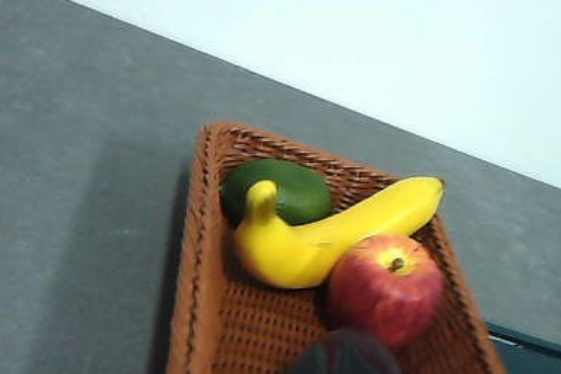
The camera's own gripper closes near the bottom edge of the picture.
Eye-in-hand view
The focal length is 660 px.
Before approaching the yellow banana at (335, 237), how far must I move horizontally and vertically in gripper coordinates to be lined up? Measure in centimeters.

Move 0.2cm to the right and 10.2cm down.

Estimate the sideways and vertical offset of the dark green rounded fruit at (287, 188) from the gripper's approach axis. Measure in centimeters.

Go 3.2cm to the left and 7.8cm down.

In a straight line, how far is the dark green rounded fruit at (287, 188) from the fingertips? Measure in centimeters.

It's 34.0cm.

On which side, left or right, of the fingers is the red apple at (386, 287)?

Confirmed: right.

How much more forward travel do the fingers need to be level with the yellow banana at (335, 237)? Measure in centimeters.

Around 29.9cm to go.

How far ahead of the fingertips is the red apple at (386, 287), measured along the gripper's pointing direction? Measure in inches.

9.5in.

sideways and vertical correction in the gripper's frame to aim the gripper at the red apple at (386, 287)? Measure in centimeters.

You'd move 3.1cm to the right and 11.0cm down.

